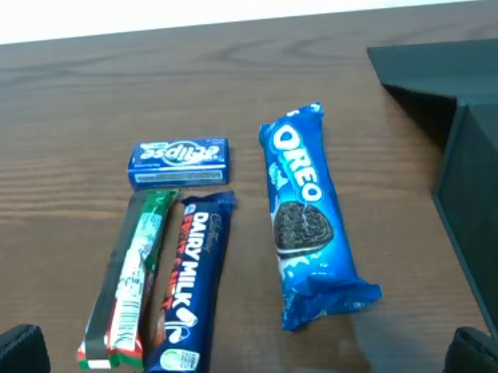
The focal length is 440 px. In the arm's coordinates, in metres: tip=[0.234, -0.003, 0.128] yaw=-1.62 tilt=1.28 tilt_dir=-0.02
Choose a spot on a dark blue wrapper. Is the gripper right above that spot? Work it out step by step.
Dark blue wrapper: at (178, 360)
Spot straight below the gripper: below the image
Gap right in the image ~ -0.043 m
Gap up in the image ~ 0.059 m
Image right, in the arm's axes = (cos(yaw), sin(yaw)) = (cos(-1.62), sin(-1.62)) = (-0.049, -0.999)
Image up, in the arm's axes = (-sin(yaw), cos(yaw)) = (0.999, -0.049)
Move = gap right * image right + gap up * image up = -0.043 * (-0.049, -0.999) + 0.059 * (0.999, -0.049) = (0.061, 0.040) m
New position = tip + move = (0.234, -0.003) + (0.061, 0.040) = (0.295, 0.037) m
Distance to move = sqrt(0.061**2 + 0.040**2) = 0.073 m
Lined up (within 0.02 m)? 0.073 >= 0.02, so no
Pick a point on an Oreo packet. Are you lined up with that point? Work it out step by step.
Oreo packet: at (323, 288)
Spot straight below the gripper: below the image
Gap right in the image ~ 0.035 m
Gap up in the image ~ 0.088 m
Image right, in the arm's axes = (cos(yaw), sin(yaw)) = (cos(-1.62), sin(-1.62)) = (-0.049, -0.999)
Image up, in the arm's axes = (-sin(yaw), cos(yaw)) = (0.999, -0.049)
Move = gap right * image right + gap up * image up = 0.035 * (-0.049, -0.999) + 0.088 * (0.999, -0.049) = (0.086, -0.039) m
New position = tip + move = (0.234, -0.003) + (0.086, -0.039) = (0.320, -0.042) m
Distance to move = sqrt(0.086**2 + (-0.039)**2) = 0.094 m
Lined up (within 0.02 m)? 0.094 >= 0.02, so no
